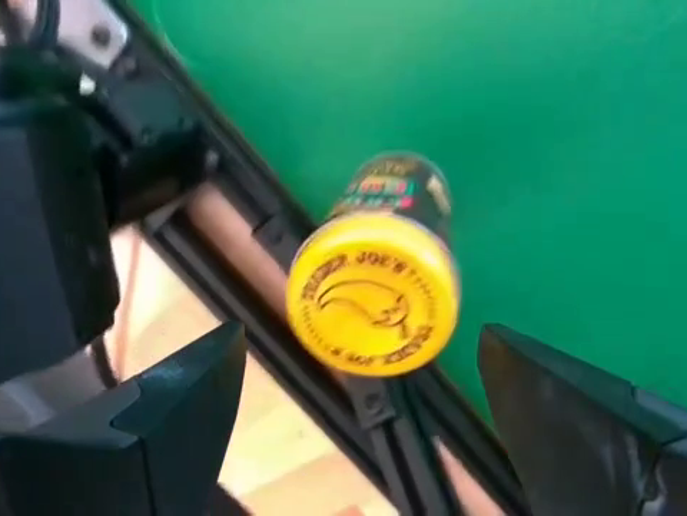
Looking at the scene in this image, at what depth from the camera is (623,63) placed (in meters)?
0.194

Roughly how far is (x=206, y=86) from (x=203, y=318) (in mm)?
133

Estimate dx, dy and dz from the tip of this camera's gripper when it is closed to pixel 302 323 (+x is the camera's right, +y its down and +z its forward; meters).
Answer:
(-0.013, -0.001, 0.028)

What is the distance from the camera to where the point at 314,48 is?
209mm

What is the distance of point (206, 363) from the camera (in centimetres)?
7.9

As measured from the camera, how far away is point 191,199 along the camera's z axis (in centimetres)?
22.9

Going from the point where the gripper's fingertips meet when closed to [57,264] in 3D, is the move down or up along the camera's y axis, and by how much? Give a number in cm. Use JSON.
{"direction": "up", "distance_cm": 1.9}

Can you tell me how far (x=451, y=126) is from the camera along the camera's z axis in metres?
0.213

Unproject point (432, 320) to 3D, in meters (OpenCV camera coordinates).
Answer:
(0.024, 0.017, 0.130)

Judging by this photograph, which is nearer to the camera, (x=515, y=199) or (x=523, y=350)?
(x=523, y=350)

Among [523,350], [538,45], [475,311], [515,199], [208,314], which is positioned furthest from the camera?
[208,314]

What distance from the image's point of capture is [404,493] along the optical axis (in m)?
0.259

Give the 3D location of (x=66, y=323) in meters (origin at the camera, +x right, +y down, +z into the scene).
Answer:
(-0.072, 0.017, 0.114)

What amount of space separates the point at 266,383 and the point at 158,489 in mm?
231

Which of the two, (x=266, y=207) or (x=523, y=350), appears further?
(x=266, y=207)

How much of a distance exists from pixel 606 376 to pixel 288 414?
24.7 centimetres

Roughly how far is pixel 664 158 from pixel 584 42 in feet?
0.196

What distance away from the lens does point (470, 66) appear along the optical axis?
0.202m

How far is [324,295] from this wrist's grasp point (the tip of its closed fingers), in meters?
0.026

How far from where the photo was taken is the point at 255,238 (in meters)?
0.223

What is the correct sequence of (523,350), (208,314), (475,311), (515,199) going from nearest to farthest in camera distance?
1. (523,350)
2. (515,199)
3. (475,311)
4. (208,314)

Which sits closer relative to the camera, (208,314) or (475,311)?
(475,311)

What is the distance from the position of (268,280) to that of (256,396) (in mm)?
93

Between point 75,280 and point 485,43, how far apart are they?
0.591 feet

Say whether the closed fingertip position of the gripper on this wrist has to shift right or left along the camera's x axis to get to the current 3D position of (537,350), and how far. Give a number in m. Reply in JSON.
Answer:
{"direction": "right", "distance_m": 0.035}

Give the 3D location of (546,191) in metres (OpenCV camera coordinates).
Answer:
(0.091, -0.030, 0.217)

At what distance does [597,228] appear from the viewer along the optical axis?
220 millimetres
